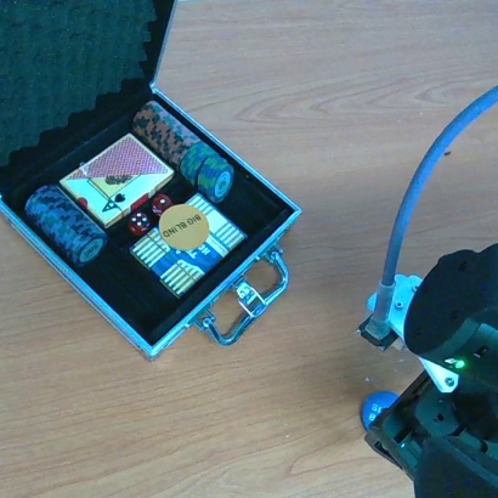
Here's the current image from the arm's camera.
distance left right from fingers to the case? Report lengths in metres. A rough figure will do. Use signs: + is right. -0.12
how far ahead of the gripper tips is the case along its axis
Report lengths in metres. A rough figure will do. 0.33
